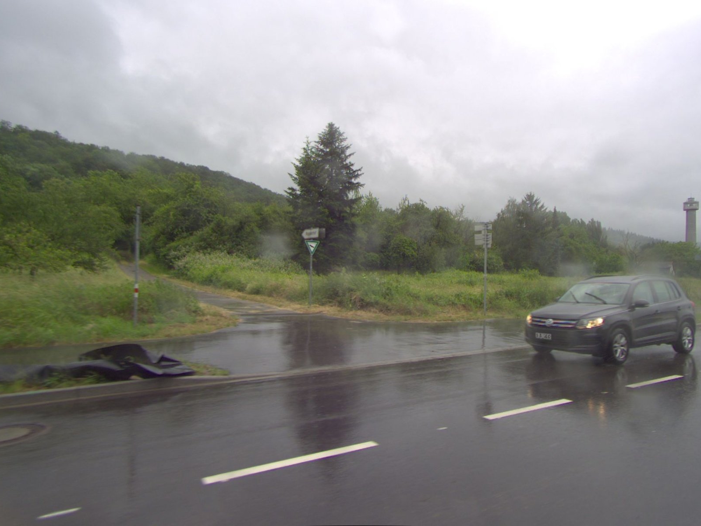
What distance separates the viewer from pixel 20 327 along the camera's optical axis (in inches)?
350

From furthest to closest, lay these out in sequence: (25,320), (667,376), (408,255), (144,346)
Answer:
(408,255), (144,346), (25,320), (667,376)

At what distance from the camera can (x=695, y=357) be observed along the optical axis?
946cm

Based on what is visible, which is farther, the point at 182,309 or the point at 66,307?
the point at 182,309

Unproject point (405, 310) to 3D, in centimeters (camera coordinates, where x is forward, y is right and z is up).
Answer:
(1525, 196, -164)

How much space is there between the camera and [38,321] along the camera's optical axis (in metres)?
9.16

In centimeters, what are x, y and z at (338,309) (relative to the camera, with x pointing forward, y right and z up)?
(1487, -41, -155)

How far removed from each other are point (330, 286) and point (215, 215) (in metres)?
30.5

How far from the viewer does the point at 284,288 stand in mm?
19845

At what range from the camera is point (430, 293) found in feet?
62.4

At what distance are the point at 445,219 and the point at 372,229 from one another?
1185cm

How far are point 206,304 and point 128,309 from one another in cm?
476

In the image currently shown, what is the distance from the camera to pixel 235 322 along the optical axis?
11876mm

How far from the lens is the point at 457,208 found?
249 ft

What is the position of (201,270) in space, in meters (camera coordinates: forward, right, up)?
(33.87, -11.56, -0.53)

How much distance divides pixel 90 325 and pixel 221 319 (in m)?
3.59

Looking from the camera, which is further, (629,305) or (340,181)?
(340,181)

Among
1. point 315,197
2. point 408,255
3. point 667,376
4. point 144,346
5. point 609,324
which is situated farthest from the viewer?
point 408,255

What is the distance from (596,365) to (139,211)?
235 feet

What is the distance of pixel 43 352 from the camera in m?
8.72

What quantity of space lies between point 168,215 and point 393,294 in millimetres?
35173

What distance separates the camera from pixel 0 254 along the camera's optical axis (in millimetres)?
18523
